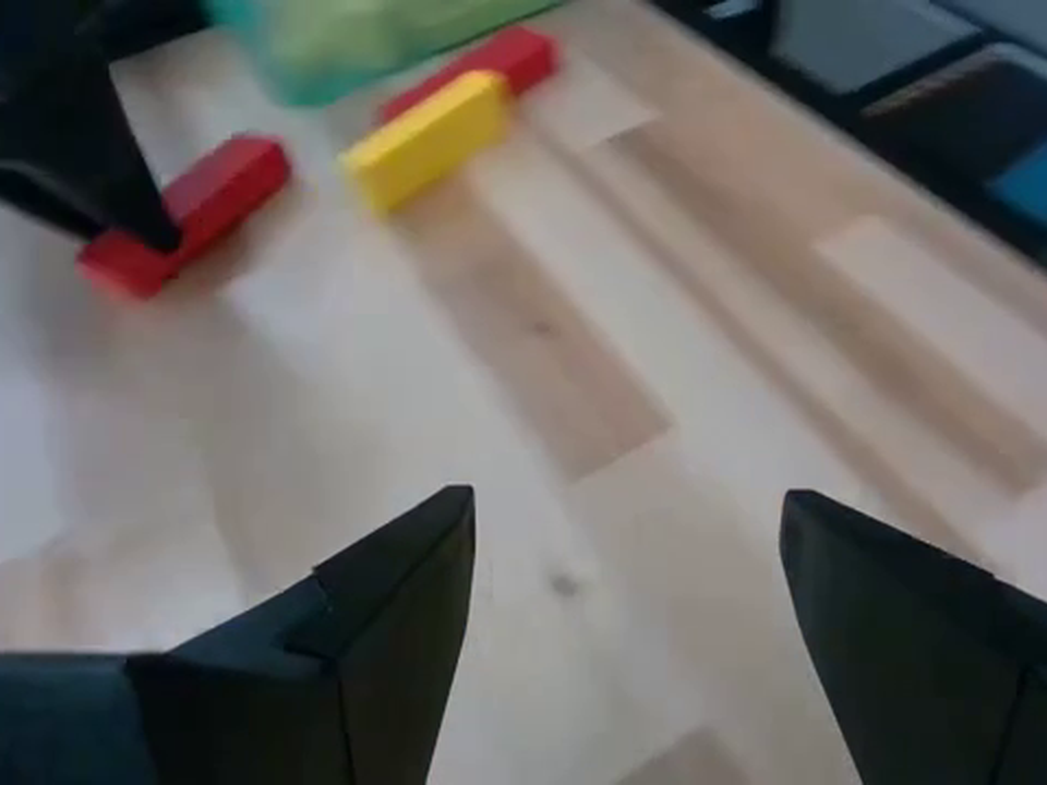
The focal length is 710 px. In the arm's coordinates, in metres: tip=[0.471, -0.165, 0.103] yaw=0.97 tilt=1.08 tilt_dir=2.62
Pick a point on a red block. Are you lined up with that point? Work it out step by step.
Red block: pixel (236, 177)
Where the gripper would land if lowered straight down: (662, 704)
Gap right in the image ≈ -0.154 m
Gap up in the image ≈ 0.199 m
Image right, in the arm's axes = (cos(yaw), sin(yaw)) = (cos(0.97), sin(0.97)) = (0.565, 0.825)
Image up, in the arm's axes = (-sin(yaw), cos(yaw)) = (-0.825, 0.565)
Move = gap right * image right + gap up * image up = -0.154 * (0.565, 0.825) + 0.199 * (-0.825, 0.565) = (-0.251, -0.015) m
Goal = tip + move = (0.471, -0.165) + (-0.251, -0.015) = (0.220, -0.180) m
Length of the move = sqrt((-0.251)^2 + (-0.015)^2) = 0.251 m
Lined up (within 0.02 m)? 0.251 >= 0.02, so no
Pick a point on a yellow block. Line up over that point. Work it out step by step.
Yellow block: pixel (454, 123)
Where the gripper would land if lowered straight down: (662, 704)
Gap right in the image ≈ -0.066 m
Gap up in the image ≈ 0.226 m
Image right, in the arm's axes = (cos(yaw), sin(yaw)) = (cos(0.97), sin(0.97)) = (0.565, 0.825)
Image up, in the arm's axes = (-sin(yaw), cos(yaw)) = (-0.825, 0.565)
Move = gap right * image right + gap up * image up = -0.066 * (0.565, 0.825) + 0.226 * (-0.825, 0.565) = (-0.224, 0.073) m
Goal = tip + move = (0.471, -0.165) + (-0.224, 0.073) = (0.247, -0.092) m
Length of the move = sqrt((-0.224)^2 + 0.073^2) = 0.236 m
Already lined up (within 0.02 m)? 0.236 >= 0.02, so no
